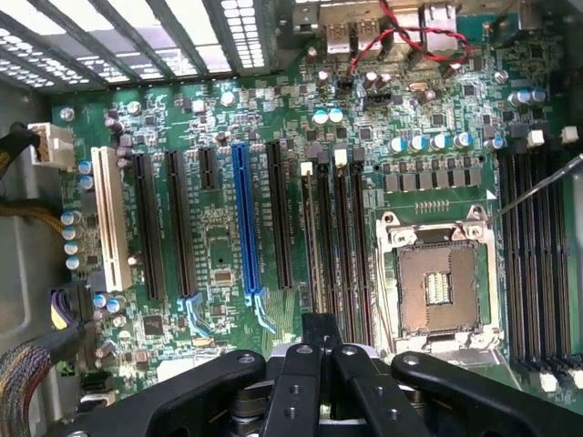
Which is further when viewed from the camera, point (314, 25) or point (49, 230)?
point (49, 230)

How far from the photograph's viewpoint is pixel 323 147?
224 mm

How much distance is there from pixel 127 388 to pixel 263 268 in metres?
0.119

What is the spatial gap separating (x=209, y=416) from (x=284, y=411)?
2.7cm

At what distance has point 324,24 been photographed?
203mm

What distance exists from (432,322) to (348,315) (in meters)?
0.054

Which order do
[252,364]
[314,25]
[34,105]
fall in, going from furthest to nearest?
[34,105] → [314,25] → [252,364]

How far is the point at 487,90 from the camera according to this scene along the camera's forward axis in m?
0.223

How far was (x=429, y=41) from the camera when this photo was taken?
19.2cm

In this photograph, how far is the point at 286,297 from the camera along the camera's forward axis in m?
0.228

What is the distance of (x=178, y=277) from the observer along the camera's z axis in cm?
21.9

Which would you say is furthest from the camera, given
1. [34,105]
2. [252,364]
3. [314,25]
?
[34,105]

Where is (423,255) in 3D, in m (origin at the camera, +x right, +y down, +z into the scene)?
(0.083, 0.021, 0.225)

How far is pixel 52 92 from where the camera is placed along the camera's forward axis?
217 mm

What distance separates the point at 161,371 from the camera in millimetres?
226

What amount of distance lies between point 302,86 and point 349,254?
0.354ft

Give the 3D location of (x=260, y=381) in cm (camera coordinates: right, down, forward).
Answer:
(-0.9, 4.6, 10.2)

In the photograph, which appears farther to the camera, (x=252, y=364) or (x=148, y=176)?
(x=148, y=176)

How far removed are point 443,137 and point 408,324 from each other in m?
0.118

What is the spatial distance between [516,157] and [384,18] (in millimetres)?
117

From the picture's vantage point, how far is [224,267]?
228 mm

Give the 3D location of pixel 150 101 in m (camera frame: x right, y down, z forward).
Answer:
(-0.087, -0.075, 0.222)
